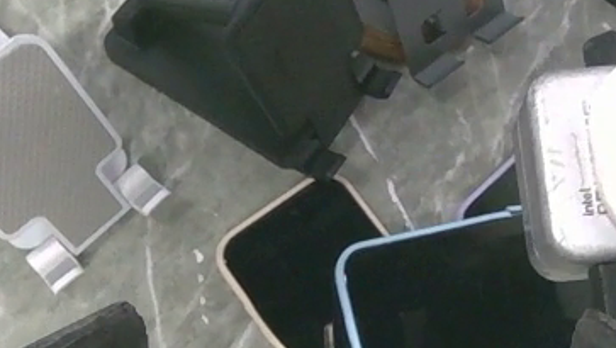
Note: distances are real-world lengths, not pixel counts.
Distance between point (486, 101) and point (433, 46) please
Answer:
4.2 cm.
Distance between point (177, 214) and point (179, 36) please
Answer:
9.1 cm.
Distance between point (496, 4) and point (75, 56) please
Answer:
22.0 cm.
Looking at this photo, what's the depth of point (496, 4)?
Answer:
39.4 cm.
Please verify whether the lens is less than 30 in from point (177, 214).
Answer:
Yes.
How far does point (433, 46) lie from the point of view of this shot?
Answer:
38.4 cm.
